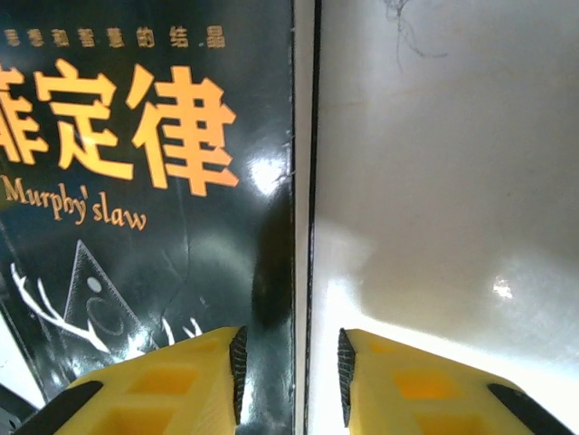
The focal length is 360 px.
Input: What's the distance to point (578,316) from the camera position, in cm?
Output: Approximately 7.8 cm.
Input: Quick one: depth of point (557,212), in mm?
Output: Approximately 71 mm.
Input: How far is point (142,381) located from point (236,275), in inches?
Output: Approximately 1.3 in.
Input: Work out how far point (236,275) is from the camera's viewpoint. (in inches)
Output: Approximately 3.6 in.
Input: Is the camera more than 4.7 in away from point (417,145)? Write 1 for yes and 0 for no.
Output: 0
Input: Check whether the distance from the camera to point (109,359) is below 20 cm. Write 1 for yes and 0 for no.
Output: 1
